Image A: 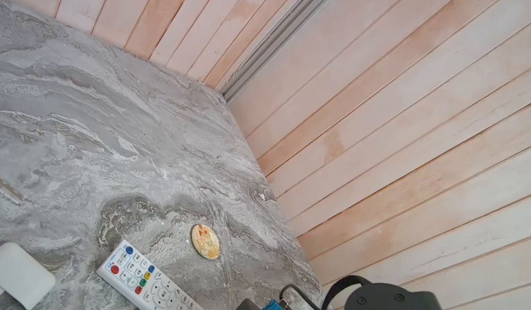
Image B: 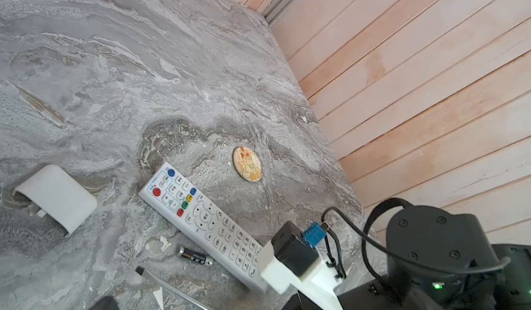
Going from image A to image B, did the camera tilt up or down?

down

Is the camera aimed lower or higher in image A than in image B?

higher

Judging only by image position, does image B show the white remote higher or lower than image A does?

higher

